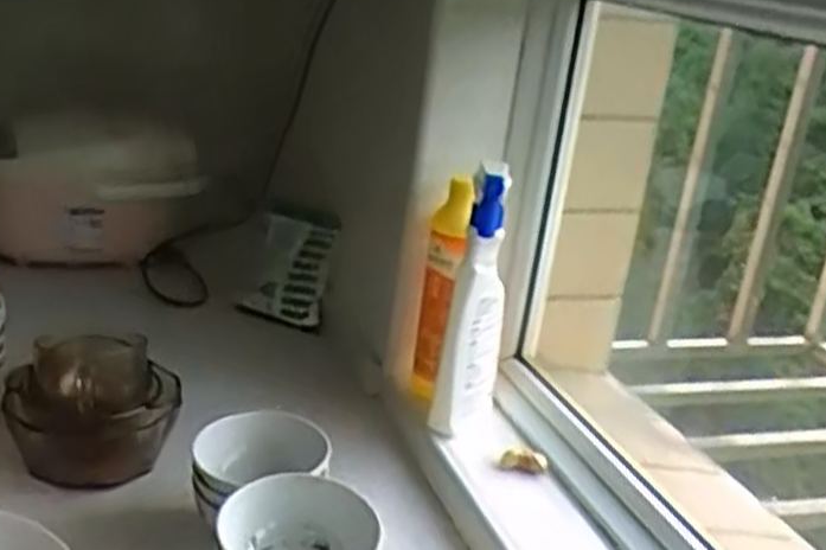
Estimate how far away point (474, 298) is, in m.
0.889
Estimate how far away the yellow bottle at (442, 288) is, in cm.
97.4
